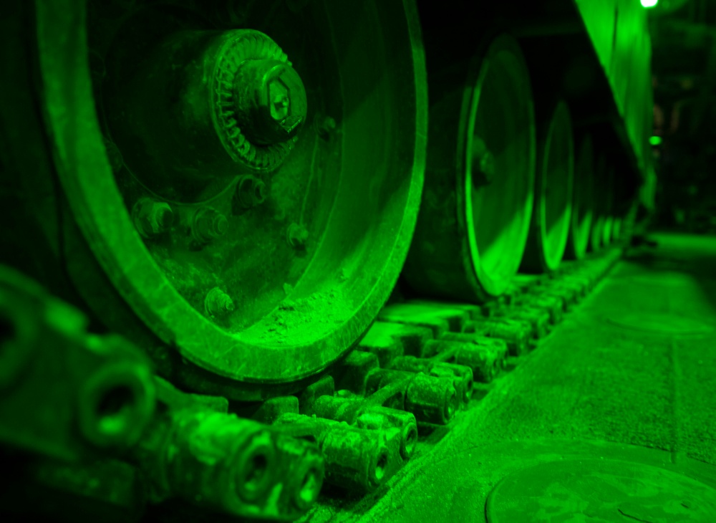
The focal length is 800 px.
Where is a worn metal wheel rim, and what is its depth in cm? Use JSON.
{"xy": [475, 200], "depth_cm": 198.2}
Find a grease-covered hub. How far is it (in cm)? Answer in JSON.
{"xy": [200, 107], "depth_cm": 93.0}
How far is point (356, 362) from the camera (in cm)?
114.6
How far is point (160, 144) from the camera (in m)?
0.967
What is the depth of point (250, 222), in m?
1.127
